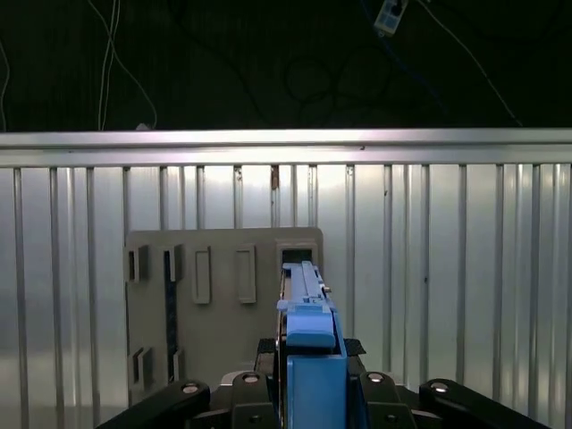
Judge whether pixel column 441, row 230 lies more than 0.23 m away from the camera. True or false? true
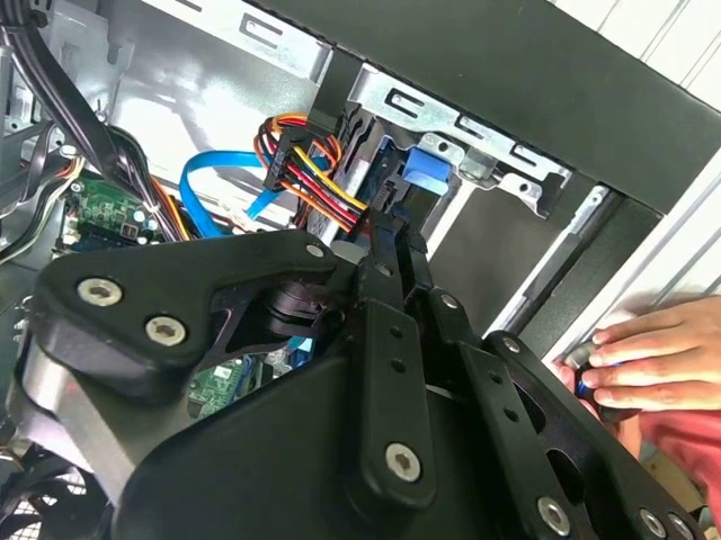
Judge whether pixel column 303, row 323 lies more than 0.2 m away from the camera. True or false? false
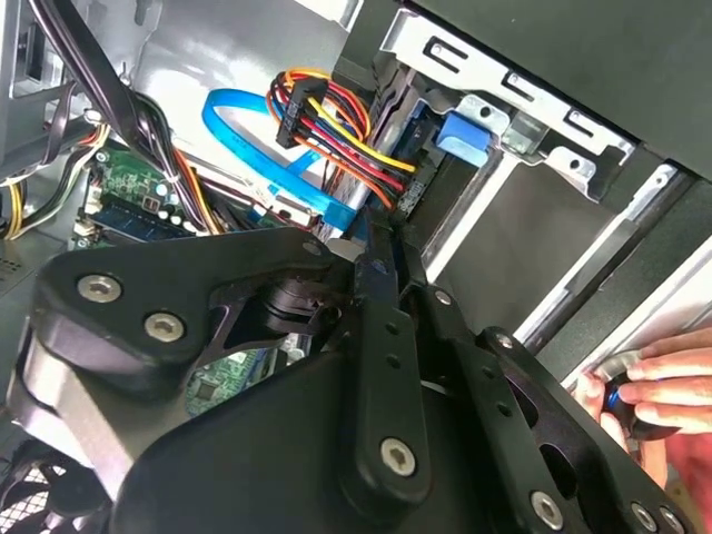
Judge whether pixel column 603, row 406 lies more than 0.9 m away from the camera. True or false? false
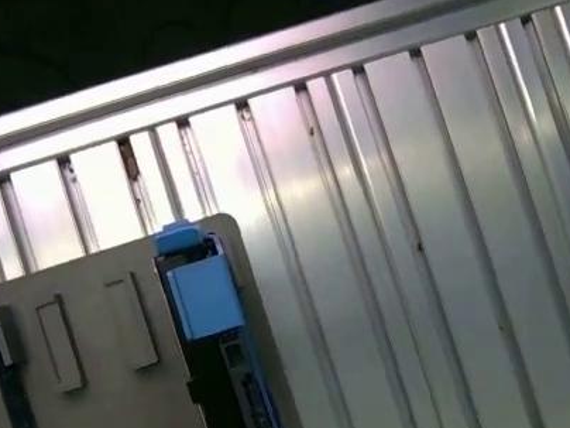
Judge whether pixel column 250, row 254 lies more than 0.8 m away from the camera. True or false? false
